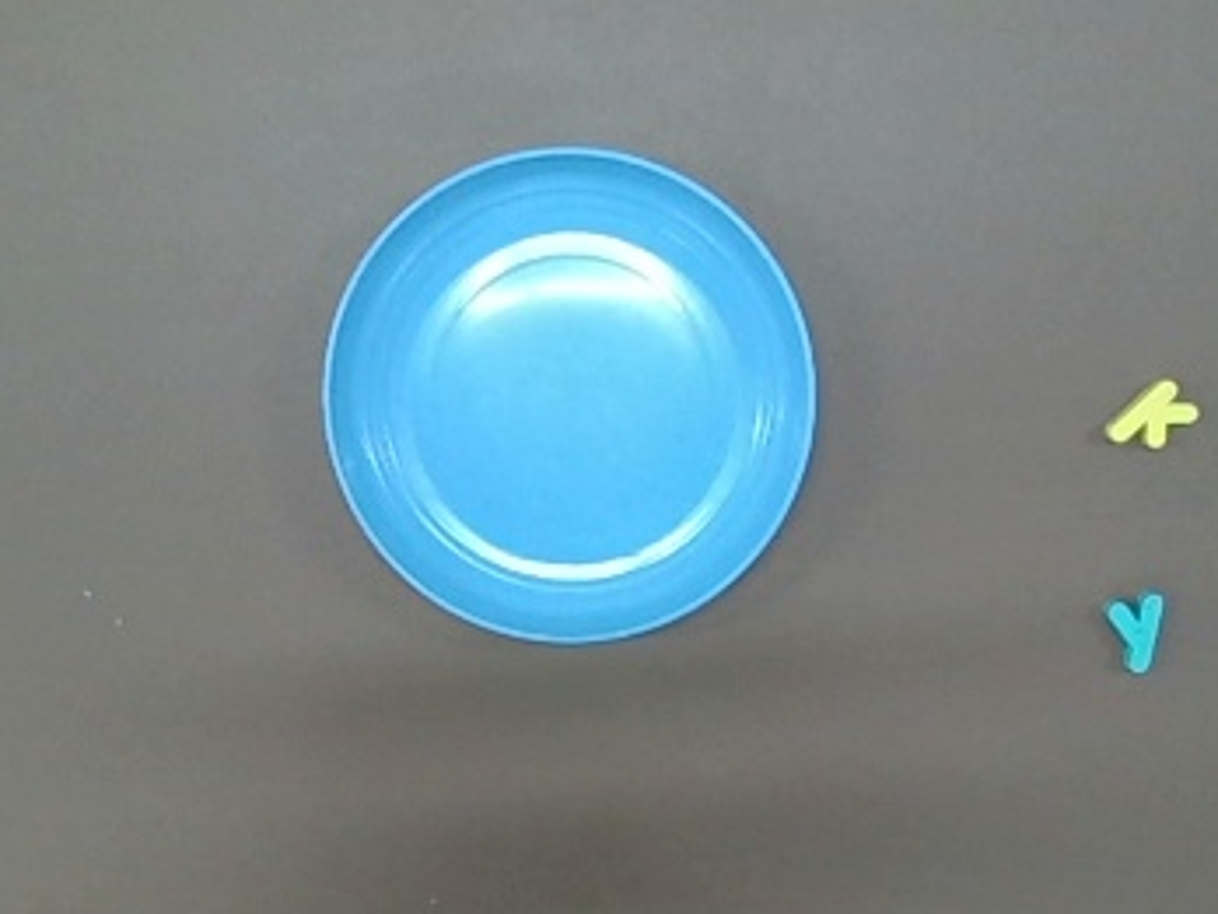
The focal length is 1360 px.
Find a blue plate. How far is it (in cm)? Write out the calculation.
Pixel: (568, 372)
Edge pixels: (570, 152), (570, 642)
Size in the image = 642 - 152 = 490 px
True size ≈ 19.7 cm
Distance = focal length × true size / size in the image = 1360 × 19.7 / 490 = 54.7 cm
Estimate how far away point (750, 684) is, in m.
0.587
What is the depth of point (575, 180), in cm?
54.1
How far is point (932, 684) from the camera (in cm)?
58.6
